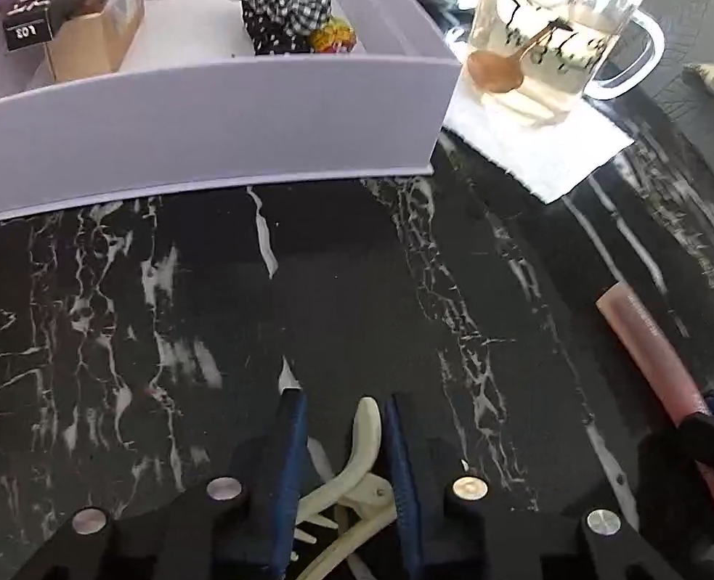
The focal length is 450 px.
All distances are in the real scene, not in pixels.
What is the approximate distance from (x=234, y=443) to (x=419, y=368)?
0.064 metres

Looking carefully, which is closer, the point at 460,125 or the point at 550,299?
the point at 550,299

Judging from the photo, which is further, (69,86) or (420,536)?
(69,86)

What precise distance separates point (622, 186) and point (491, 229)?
11.2 cm

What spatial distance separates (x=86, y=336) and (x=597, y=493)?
187 mm

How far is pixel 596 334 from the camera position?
0.165 metres

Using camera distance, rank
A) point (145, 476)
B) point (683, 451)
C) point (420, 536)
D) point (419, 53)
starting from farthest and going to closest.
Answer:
1. point (419, 53)
2. point (683, 451)
3. point (145, 476)
4. point (420, 536)

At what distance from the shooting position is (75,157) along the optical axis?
0.140 m

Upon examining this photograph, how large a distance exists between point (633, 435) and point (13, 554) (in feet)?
0.727

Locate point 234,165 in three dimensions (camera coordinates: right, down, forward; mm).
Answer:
(-48, -50, 167)

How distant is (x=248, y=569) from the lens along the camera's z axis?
61 mm

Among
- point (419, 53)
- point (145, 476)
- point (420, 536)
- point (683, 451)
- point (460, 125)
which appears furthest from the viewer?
point (460, 125)

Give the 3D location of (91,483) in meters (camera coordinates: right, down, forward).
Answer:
(-0.079, 0.059, 0.108)

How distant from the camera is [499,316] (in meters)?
0.162

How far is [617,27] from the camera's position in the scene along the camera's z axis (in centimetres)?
16.8

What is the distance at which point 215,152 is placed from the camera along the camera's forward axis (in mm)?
159

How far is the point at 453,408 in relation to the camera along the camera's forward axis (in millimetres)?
140

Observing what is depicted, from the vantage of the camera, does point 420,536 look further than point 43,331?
No

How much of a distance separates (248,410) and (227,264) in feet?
0.179

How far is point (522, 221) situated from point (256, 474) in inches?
6.33

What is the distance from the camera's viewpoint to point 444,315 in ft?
0.520

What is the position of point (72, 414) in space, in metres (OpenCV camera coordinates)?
(-0.091, 0.040, 0.117)

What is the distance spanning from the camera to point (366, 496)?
11.9 centimetres
